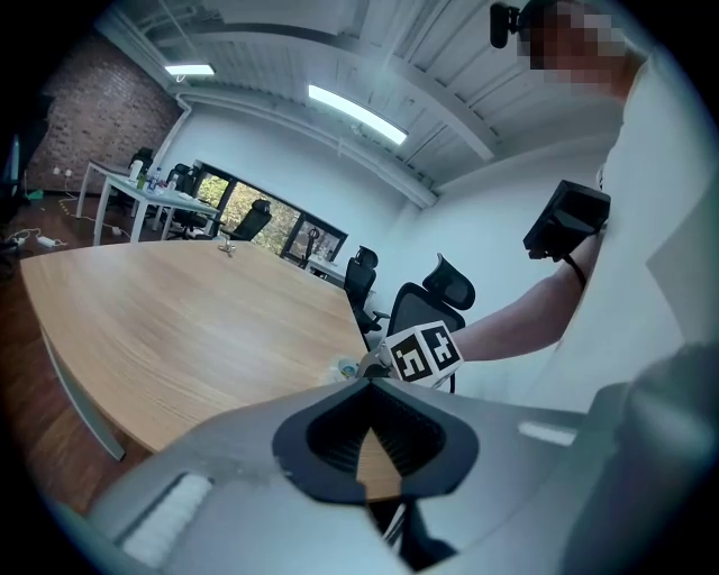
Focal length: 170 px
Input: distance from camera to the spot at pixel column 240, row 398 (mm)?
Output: 176mm.
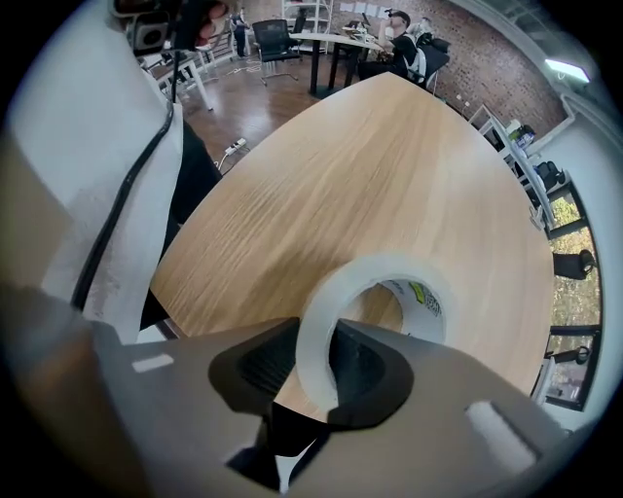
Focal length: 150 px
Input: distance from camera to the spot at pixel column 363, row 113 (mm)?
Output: 182mm.
